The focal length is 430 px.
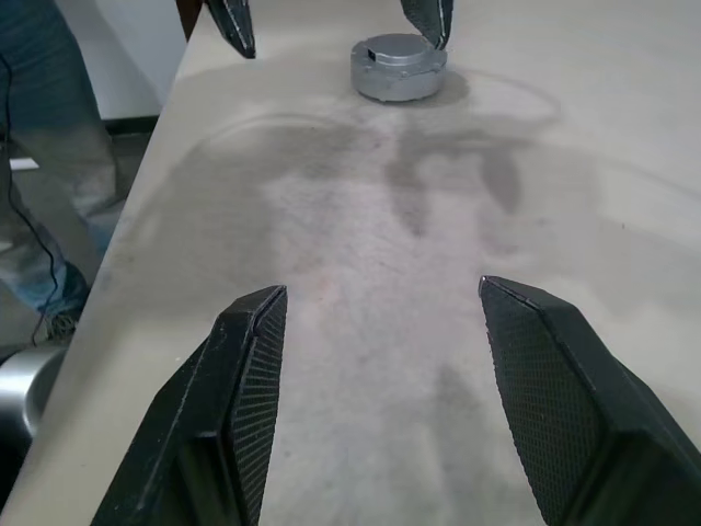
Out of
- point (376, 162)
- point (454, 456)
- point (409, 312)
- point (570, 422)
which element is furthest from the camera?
point (376, 162)

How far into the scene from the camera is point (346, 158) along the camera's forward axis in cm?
31.8

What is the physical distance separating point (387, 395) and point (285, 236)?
12.1cm

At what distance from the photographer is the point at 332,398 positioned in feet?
0.660

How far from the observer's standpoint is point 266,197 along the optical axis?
0.296 m

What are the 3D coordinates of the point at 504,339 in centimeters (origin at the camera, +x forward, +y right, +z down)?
(8.9, 3.3, 1.6)

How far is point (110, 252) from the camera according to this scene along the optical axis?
0.269 metres

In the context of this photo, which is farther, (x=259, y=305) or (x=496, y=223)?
(x=496, y=223)

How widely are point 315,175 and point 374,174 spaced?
0.135 feet

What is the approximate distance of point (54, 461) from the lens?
189mm

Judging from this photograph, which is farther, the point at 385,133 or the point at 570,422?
the point at 385,133

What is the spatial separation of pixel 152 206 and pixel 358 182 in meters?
0.142

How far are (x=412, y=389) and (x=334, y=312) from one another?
0.192ft

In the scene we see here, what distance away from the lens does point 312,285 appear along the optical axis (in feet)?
0.811

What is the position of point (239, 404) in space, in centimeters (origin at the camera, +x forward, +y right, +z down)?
(6.4, -1.6, 2.1)

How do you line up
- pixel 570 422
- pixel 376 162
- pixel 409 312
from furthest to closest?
pixel 376 162 → pixel 409 312 → pixel 570 422

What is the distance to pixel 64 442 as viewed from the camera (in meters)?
0.195

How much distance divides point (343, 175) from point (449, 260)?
0.101m

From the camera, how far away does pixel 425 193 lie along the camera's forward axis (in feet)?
0.963

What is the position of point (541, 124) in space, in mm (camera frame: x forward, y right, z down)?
(340, 156, -109)

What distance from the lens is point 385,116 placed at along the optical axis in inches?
13.72
